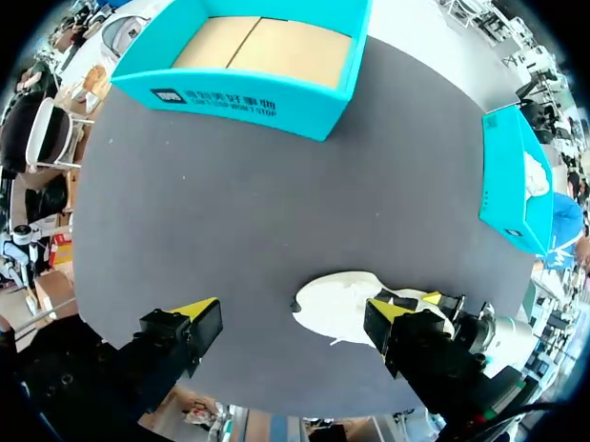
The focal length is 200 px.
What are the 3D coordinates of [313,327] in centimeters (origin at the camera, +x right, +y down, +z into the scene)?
(2.7, 15.7, 26.9)

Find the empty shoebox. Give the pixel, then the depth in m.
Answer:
(229,87), 0.189 m

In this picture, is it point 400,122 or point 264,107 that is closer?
point 264,107

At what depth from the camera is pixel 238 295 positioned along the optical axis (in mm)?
319

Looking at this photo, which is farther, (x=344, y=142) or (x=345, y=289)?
(x=344, y=142)

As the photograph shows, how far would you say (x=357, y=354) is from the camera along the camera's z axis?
0.338 metres

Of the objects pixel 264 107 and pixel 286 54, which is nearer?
pixel 264 107

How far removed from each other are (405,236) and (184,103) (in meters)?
0.443

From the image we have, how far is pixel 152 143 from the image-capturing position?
293 mm

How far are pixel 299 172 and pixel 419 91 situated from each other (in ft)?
1.097

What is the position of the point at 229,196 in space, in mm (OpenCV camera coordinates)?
(-104, -39, 308)

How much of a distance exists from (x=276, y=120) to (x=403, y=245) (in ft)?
0.978

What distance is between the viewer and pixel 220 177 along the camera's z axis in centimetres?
30.5

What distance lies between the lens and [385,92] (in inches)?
12.01

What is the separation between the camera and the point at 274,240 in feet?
1.035

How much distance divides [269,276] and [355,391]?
0.384m

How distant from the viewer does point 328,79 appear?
0.295 m

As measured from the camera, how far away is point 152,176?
0.978 feet

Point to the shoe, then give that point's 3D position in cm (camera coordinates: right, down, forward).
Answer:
(349, 312), at (7.8, 13.1, 26.1)
